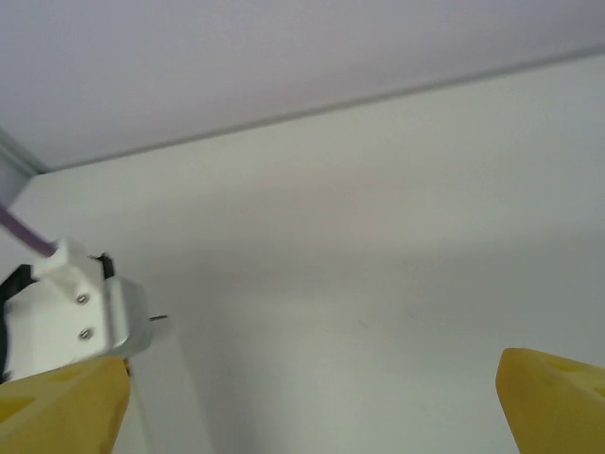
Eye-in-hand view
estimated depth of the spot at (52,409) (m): 0.07
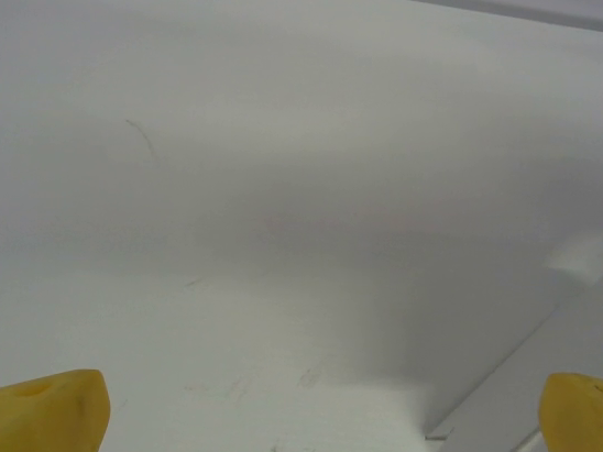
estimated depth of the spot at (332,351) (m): 0.29
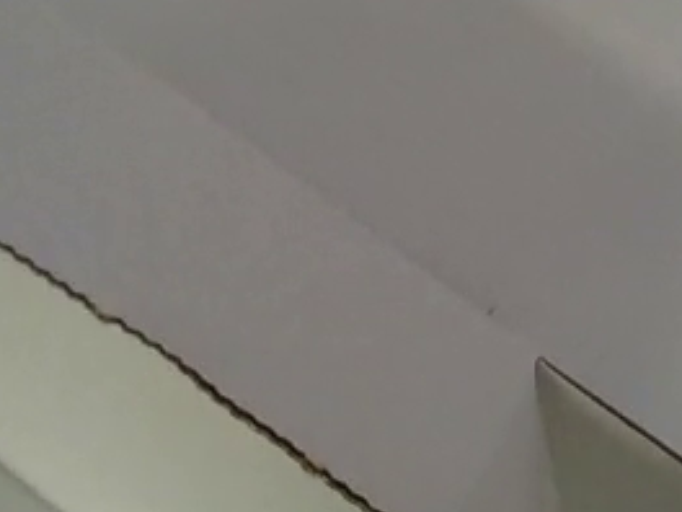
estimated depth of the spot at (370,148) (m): 0.30
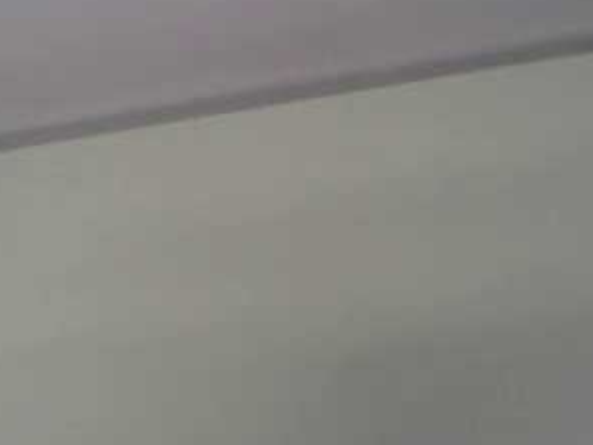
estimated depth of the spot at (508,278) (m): 0.36
